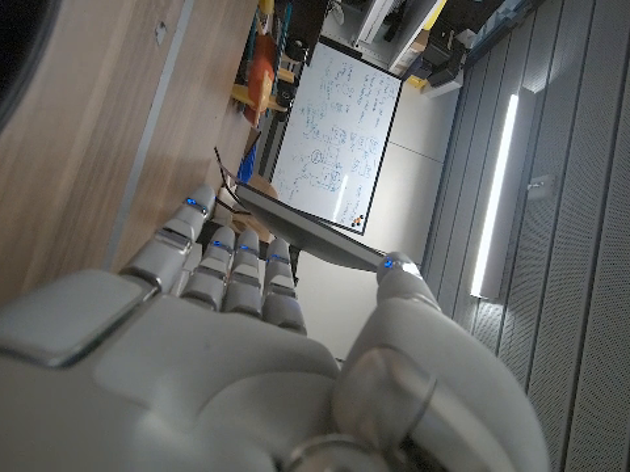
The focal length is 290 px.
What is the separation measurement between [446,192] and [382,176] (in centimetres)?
50.9

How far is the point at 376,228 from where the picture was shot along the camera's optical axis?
7.567 feet

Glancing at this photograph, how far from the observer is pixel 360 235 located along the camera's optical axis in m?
2.133

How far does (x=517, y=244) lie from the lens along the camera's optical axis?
1.654 m

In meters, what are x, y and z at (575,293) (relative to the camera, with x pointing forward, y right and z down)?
(1.331, 1.146, 0.235)

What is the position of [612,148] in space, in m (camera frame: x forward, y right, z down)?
(1.321, 1.278, -0.346)

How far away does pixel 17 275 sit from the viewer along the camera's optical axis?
147mm

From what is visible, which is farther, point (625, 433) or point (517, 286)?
point (517, 286)

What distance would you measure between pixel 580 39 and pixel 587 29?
44mm

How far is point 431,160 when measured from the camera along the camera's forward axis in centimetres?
235.2

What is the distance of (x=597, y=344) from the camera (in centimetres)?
120.7

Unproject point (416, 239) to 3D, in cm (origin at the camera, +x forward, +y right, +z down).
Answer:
(238.2, 81.5, 2.7)

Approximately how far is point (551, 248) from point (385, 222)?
1.049m

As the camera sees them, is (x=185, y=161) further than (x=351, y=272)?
No

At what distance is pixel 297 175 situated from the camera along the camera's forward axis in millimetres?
1961

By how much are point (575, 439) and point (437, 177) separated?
1674 mm

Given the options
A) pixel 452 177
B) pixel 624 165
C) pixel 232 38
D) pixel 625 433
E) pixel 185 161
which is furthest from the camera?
pixel 452 177

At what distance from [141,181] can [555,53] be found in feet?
7.297

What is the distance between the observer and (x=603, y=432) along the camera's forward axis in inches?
44.19

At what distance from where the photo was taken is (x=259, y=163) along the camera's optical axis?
1.911m

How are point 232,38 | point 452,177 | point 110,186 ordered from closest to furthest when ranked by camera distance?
1. point 110,186
2. point 232,38
3. point 452,177

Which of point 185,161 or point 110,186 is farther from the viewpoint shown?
point 185,161

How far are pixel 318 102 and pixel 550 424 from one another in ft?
6.463
